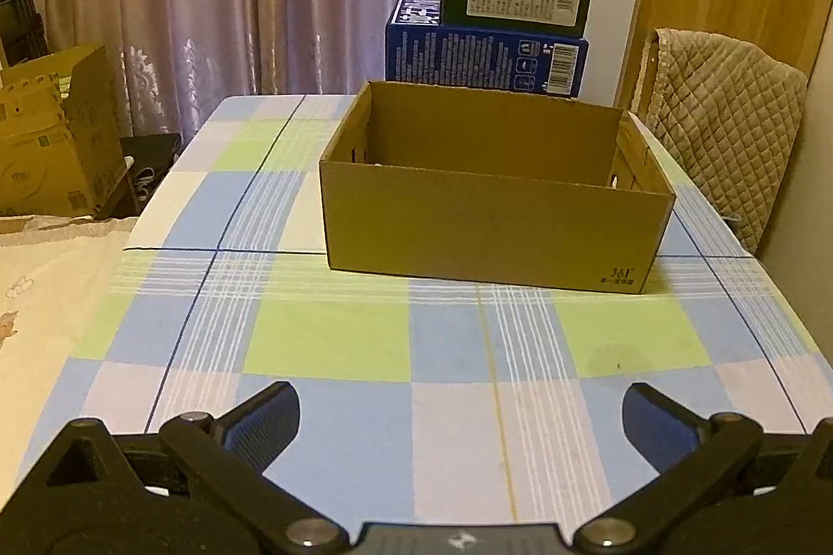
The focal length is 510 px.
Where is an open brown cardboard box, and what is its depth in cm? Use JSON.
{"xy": [493, 220], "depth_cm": 47.2}
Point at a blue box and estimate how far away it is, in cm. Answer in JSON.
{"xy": [488, 55], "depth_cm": 65.8}
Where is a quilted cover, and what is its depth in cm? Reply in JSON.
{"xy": [718, 119], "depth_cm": 91.0}
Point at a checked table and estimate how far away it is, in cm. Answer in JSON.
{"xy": [337, 328], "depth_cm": 45.9}
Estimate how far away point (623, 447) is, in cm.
38.0
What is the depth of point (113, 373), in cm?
37.7
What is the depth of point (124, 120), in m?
1.598
